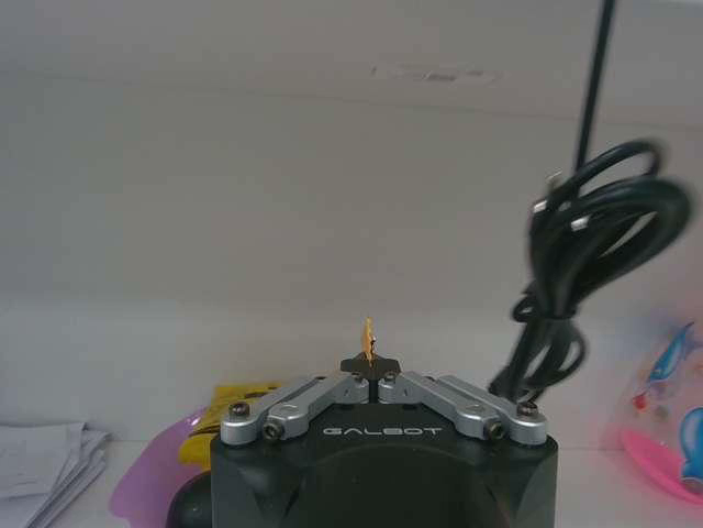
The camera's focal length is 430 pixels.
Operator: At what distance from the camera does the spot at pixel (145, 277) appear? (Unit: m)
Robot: About 0.452 meters.
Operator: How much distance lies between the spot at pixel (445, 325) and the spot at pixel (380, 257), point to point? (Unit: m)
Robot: About 0.102 meters.
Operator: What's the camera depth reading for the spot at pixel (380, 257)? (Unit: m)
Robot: About 0.463 meters.
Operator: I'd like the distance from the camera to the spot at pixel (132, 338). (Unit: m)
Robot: About 0.465 meters.
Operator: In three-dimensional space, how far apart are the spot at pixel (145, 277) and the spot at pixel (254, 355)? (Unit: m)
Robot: About 0.143 meters.
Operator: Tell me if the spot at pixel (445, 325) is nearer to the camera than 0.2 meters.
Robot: No.
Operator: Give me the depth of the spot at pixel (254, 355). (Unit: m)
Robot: About 0.480 meters.
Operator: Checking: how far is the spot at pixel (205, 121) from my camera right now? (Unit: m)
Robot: About 0.420 meters.
